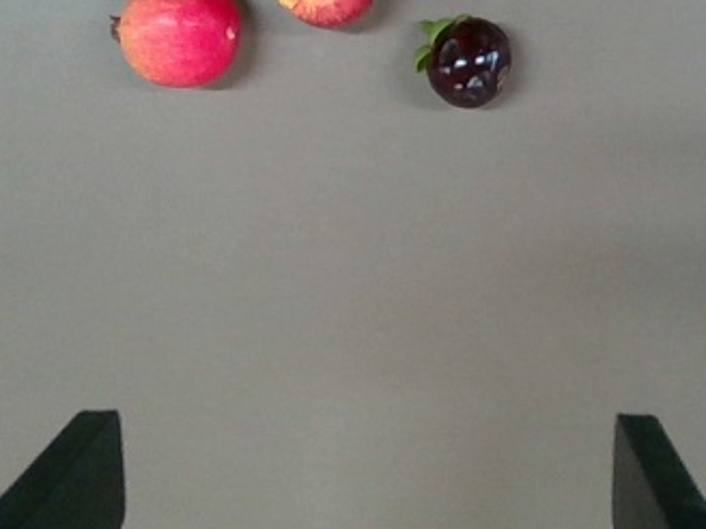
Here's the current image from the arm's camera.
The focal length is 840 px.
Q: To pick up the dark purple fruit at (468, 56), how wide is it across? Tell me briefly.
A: 6.6 centimeters or so.
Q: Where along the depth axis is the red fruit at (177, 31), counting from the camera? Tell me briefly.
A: About 54.4 centimeters from the camera.
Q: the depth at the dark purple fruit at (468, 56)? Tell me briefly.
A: Roughly 55.2 centimeters from the viewpoint.
